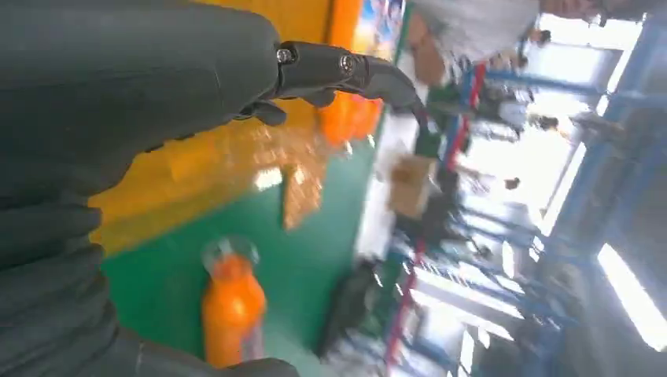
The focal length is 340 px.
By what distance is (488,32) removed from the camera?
92.9cm

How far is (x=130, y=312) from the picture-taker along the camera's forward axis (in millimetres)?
303

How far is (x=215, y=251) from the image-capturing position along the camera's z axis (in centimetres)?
38.3

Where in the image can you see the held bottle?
[231, 301]

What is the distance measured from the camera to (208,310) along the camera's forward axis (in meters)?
0.374

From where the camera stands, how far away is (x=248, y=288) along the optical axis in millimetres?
387
